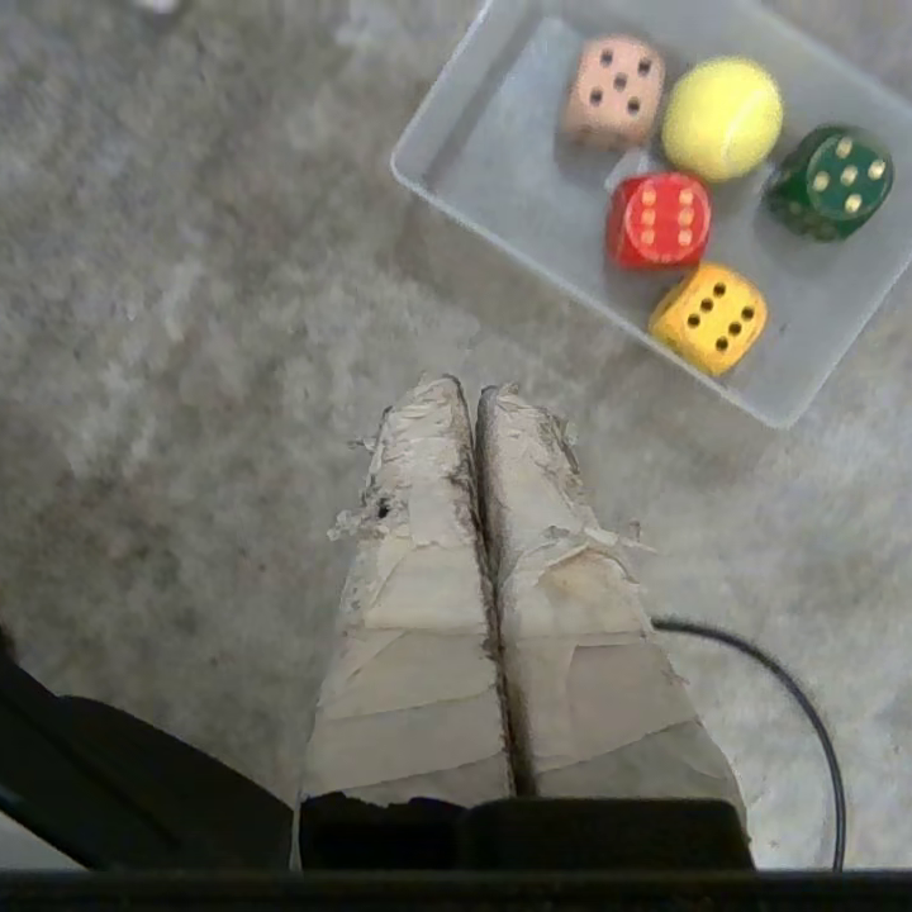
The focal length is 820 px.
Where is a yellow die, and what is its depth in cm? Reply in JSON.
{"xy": [708, 318], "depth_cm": 45.2}
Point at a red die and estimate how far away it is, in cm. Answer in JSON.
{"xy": [658, 221], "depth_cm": 44.9}
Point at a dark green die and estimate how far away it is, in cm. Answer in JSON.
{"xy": [831, 180], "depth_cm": 44.0}
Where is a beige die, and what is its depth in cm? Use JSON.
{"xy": [612, 89], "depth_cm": 44.2}
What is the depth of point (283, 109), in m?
0.50
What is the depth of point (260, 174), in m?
0.51
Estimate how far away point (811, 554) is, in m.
0.52
